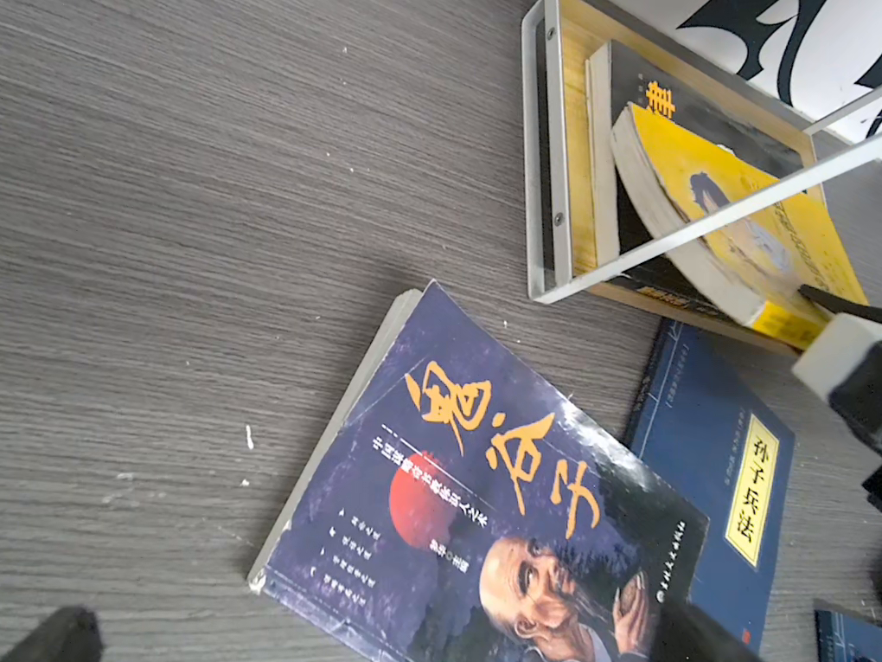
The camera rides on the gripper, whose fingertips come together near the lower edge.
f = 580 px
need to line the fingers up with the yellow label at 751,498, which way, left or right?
right
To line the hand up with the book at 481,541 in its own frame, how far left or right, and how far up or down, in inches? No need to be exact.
right by 2 and down by 5
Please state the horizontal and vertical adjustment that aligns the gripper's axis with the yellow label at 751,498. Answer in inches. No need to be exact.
right by 10 and down by 7
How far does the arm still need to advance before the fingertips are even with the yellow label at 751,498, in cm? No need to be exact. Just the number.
23
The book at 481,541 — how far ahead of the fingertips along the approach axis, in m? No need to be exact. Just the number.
0.14
